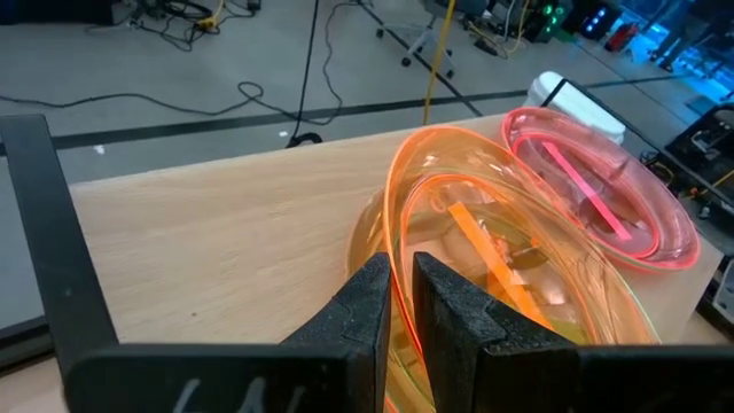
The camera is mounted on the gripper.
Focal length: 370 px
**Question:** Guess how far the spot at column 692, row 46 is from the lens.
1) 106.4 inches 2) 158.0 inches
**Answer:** 2)

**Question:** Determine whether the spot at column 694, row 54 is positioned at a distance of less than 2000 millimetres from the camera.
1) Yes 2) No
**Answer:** 2)

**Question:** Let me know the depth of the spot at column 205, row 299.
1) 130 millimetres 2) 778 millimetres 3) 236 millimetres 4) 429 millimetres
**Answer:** 1)

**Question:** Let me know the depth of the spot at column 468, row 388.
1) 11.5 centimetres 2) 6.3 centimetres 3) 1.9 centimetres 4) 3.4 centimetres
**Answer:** 2)

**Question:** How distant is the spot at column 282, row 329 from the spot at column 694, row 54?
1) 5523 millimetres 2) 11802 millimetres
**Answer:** 1)

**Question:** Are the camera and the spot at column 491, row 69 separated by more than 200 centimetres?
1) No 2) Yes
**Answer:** 2)

